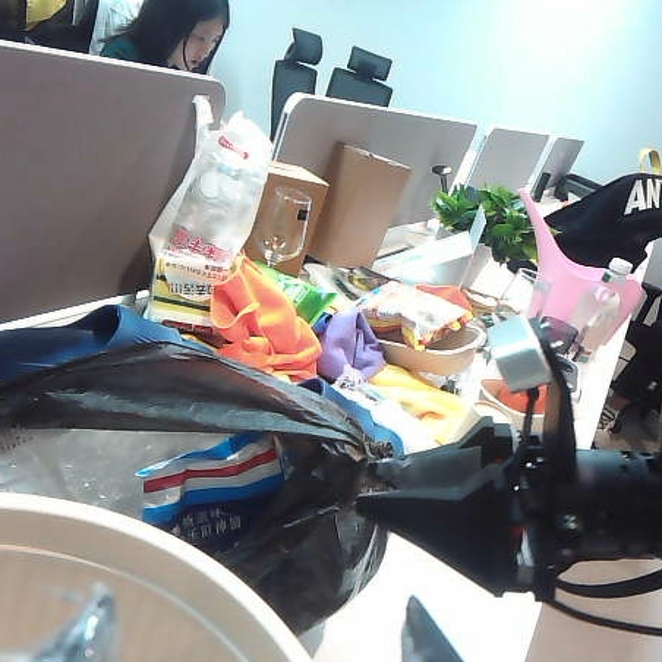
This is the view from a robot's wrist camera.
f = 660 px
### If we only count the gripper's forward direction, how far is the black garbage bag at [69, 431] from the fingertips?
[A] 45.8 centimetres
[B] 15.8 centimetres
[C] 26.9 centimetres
C

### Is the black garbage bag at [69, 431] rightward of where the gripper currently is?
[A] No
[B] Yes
A

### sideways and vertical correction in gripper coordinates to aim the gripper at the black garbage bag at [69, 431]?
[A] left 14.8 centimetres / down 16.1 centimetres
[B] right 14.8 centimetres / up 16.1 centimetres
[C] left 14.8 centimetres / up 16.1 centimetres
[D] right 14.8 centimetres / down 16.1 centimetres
A

